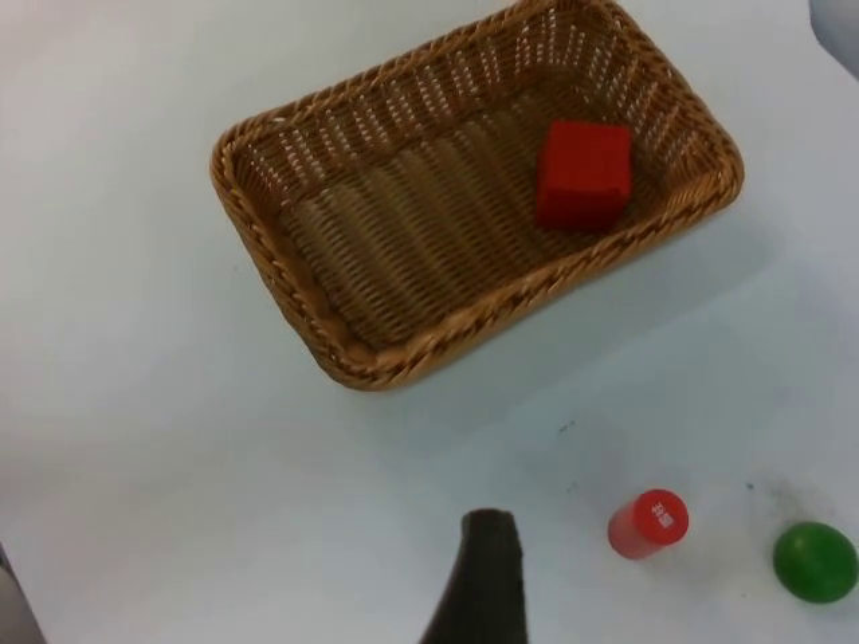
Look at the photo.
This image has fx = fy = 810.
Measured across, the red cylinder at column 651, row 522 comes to 1 in.
